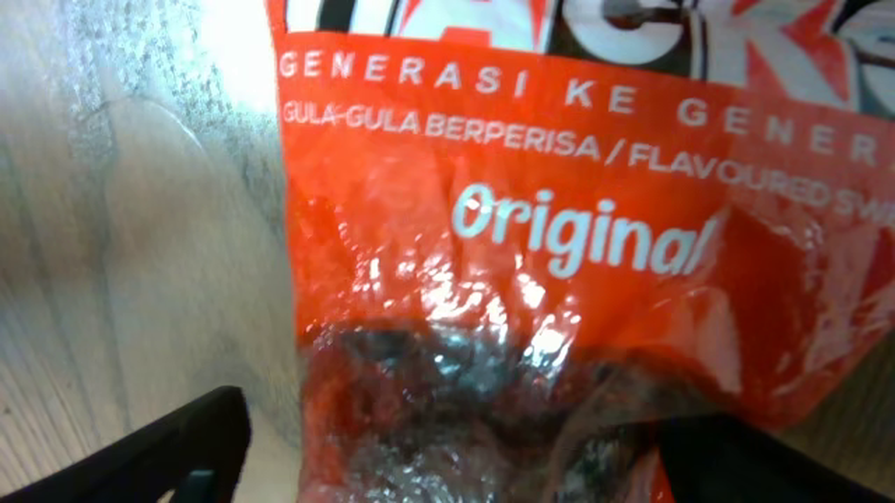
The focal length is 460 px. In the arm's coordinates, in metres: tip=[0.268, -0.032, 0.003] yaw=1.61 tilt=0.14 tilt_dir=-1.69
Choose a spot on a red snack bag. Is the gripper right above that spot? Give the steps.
Red snack bag: pixel (592, 203)
Going straight down, the gripper lands at: (456, 363)
Error right in the image: about 0.023 m
Error up in the image: about 0.049 m
Image right, in the arm's axes = (cos(yaw), sin(yaw)) = (cos(1.61), sin(1.61)) = (-0.039, 0.999)
Image up, in the arm's axes = (-sin(yaw), cos(yaw)) = (-0.999, -0.039)
Move = error right * image right + error up * image up = 0.023 * (-0.039, 0.999) + 0.049 * (-0.999, -0.039) = (-0.050, 0.021) m
Goal = tip + move = (0.268, -0.032) + (-0.050, 0.021) = (0.218, -0.011) m
Distance to move = sqrt((-0.050)^2 + 0.021^2) = 0.054 m
Lined up (within 0.02 m)? 0.054 >= 0.02, so no
